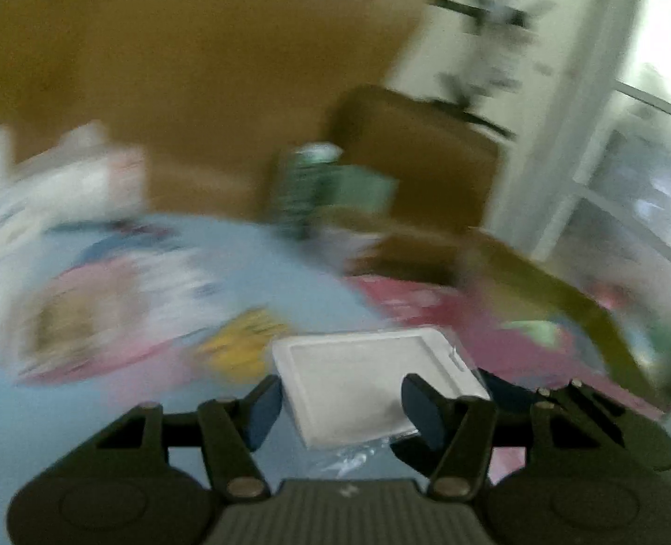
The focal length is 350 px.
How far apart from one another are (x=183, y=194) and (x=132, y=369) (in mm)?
315

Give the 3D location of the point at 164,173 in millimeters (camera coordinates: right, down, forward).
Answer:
(-232, -139, 423)

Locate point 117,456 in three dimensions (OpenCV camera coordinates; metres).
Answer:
(-0.049, 0.040, 0.058)

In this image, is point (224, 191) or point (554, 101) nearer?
point (224, 191)

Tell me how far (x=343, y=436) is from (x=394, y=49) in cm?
49.5

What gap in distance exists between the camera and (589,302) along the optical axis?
1.692ft

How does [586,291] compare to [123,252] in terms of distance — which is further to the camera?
[586,291]

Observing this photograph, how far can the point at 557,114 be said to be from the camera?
602mm

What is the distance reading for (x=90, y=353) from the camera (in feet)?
0.558

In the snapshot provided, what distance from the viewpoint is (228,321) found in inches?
10.16

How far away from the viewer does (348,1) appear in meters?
0.361

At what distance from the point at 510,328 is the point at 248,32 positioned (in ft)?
1.472

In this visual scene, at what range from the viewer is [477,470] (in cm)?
5.9

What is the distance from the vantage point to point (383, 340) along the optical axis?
17.9 centimetres

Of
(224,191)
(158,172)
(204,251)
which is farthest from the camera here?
(224,191)

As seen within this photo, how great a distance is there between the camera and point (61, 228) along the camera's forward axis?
287 mm

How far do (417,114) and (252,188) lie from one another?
0.274 m

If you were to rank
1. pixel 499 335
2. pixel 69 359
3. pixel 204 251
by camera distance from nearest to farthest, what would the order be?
pixel 69 359
pixel 499 335
pixel 204 251

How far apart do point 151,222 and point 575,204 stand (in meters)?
0.791

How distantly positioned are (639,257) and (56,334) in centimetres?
82.7

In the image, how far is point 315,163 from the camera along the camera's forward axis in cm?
43.3

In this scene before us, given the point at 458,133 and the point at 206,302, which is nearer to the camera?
the point at 206,302

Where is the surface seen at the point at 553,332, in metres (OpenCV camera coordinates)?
(0.257, 0.067, 0.350)
